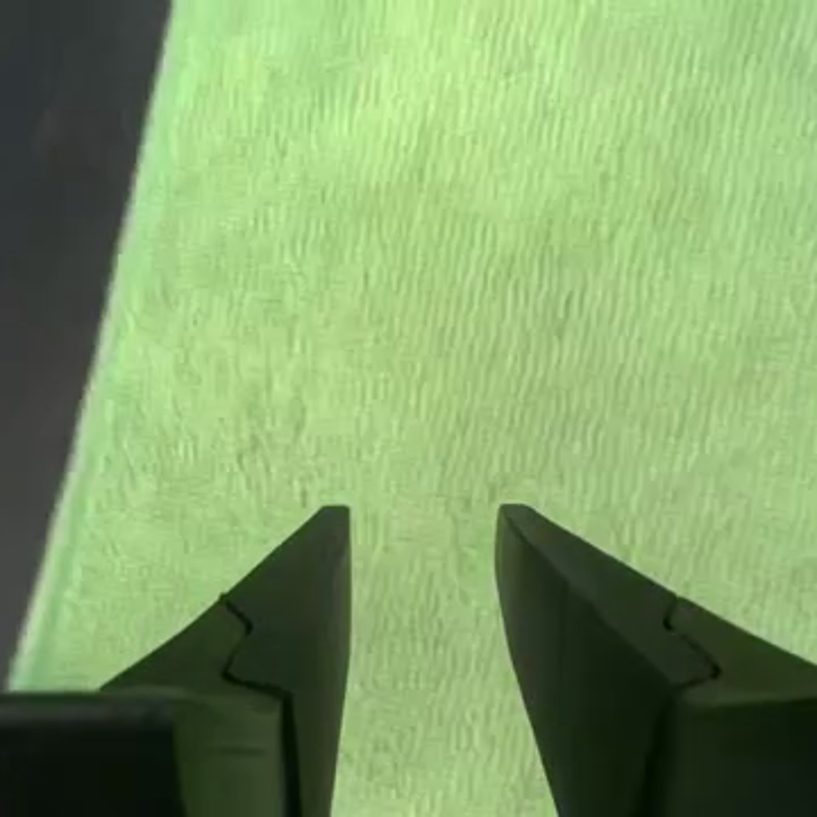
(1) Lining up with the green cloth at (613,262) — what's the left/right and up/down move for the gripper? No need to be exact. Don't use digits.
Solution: right thirty-eight millimetres; up thirty-five millimetres
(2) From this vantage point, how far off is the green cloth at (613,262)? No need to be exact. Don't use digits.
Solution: one hundred thirty-nine millimetres
